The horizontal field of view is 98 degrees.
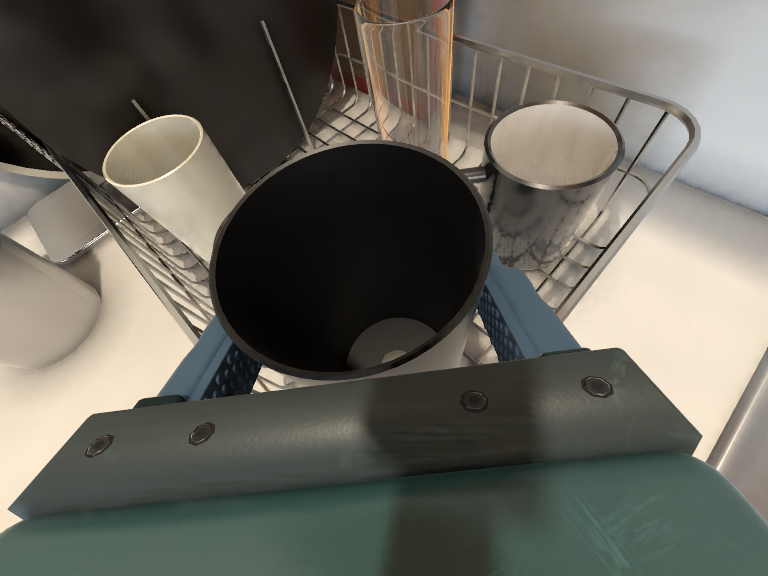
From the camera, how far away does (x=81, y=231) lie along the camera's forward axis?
1.217 feet

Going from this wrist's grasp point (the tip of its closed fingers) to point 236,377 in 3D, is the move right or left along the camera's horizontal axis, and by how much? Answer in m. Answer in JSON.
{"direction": "left", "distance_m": 0.041}

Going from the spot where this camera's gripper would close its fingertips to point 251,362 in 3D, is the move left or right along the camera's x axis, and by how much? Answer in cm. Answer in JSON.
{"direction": "left", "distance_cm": 4.0}

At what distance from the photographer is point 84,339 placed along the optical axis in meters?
0.31

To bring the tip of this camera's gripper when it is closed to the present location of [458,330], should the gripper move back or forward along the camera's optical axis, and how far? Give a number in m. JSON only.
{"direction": "back", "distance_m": 0.065}

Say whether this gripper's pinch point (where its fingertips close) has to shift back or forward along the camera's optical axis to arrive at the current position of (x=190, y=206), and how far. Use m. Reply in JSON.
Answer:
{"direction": "forward", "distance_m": 0.070}

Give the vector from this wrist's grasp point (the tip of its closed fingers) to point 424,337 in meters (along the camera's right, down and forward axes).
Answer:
(0.036, 0.042, 0.087)

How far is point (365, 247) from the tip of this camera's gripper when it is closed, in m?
0.03

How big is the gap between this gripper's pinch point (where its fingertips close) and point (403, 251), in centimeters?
2.9

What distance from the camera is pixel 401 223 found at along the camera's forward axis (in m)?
0.15

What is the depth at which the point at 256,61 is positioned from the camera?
0.29m

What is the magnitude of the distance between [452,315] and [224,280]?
0.12 metres

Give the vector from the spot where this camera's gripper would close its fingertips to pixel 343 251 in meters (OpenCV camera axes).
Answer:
(-0.014, -0.012, 0.017)

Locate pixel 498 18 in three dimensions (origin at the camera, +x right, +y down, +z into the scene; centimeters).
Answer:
(10.9, -25.6, 31.4)

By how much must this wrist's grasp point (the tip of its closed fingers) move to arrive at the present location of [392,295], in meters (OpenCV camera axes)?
(0.012, 0.011, 0.066)

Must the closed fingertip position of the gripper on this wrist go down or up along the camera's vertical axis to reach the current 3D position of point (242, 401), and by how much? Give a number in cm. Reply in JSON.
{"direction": "down", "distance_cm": 2.9}

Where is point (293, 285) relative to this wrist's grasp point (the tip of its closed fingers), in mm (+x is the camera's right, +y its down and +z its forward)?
(-36, 5, 1)

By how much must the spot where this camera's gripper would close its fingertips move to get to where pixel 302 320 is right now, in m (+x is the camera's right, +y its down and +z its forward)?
(-0.035, 0.023, 0.014)

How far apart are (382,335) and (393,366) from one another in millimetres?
166

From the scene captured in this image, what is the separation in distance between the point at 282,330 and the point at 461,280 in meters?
0.08
